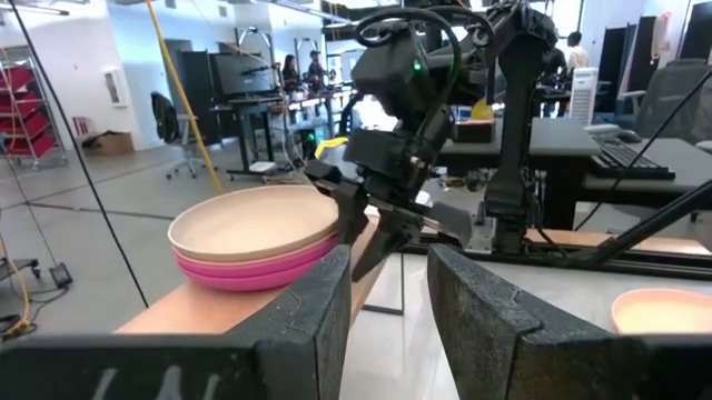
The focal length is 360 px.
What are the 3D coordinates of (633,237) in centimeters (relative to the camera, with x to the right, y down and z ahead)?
(46.4, 5.7, 60.1)

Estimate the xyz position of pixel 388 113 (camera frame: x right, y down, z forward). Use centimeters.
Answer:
(2.9, -8.8, 35.4)

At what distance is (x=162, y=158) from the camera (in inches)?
202.75

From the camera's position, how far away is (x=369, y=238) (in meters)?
0.388

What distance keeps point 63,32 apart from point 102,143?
5.012 feet

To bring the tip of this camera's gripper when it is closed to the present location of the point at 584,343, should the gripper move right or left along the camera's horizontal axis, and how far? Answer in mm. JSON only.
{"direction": "right", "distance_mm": 17}

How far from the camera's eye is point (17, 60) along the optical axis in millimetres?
4728

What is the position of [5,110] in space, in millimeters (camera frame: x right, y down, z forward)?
(-4525, -1193, 4563)

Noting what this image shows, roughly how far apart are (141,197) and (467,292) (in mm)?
4219

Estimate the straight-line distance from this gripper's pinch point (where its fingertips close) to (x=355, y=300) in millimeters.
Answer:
244

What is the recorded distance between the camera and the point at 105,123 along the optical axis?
17.355 feet

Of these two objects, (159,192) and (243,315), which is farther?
(159,192)

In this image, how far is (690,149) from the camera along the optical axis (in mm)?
1071

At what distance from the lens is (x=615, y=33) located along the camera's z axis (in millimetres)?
4835

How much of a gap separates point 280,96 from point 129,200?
76.80 inches

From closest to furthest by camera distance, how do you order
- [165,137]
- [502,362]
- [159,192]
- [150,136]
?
[502,362] < [159,192] < [165,137] < [150,136]

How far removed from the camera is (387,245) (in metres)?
0.350

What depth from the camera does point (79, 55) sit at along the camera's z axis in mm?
4969

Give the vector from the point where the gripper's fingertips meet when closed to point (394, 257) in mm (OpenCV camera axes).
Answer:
(60, 87, 603)

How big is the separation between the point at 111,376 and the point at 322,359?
3.7cm

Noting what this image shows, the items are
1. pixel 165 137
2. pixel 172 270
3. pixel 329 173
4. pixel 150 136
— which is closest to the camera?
pixel 329 173

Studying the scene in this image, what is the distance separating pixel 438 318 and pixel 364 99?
29.1 centimetres

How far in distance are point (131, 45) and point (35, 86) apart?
1350 mm

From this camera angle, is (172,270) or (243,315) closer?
(243,315)

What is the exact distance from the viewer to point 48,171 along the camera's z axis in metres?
4.814

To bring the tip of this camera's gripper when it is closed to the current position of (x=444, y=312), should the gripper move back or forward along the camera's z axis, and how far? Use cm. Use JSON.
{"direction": "back", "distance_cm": 1.9}

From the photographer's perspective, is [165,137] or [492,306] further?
[165,137]
